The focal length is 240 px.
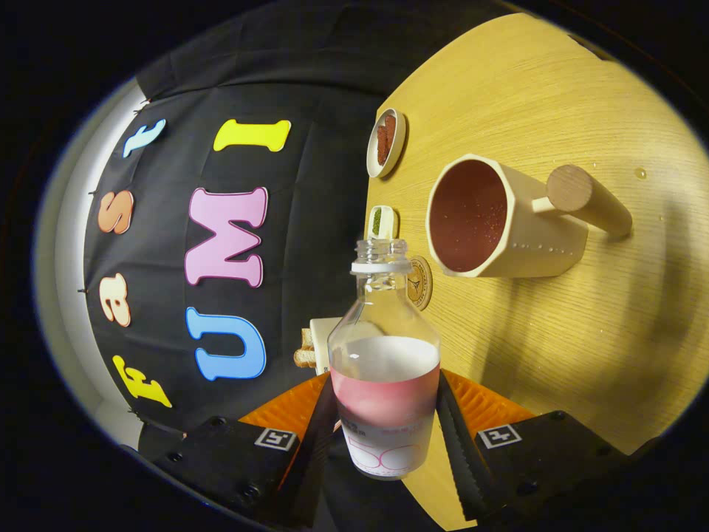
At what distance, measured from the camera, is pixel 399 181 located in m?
0.51

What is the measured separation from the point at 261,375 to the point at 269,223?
607mm

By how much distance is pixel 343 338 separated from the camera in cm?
11.0

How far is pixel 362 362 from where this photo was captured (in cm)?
10.2

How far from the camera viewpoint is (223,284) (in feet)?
2.39

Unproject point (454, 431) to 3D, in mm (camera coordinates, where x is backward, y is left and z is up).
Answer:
(-69, -37, -77)

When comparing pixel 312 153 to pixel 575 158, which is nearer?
pixel 575 158

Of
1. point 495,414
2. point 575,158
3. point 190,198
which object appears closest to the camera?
point 495,414

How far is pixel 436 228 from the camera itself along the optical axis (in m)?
0.17

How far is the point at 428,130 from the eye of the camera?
392mm

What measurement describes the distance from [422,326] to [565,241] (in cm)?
11.3

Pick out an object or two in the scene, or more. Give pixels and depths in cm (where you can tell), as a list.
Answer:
- wooden handle (590,200)
- round coaster (419,282): 37.6 cm
- pale wooden table (612,310)

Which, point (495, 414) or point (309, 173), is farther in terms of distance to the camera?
point (309, 173)

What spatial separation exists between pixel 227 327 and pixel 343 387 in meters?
0.78

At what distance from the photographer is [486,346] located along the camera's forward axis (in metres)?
0.23

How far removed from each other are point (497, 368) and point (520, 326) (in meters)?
0.06

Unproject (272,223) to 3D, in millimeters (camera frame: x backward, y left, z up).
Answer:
(-757, 274, 160)

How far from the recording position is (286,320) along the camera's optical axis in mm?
767
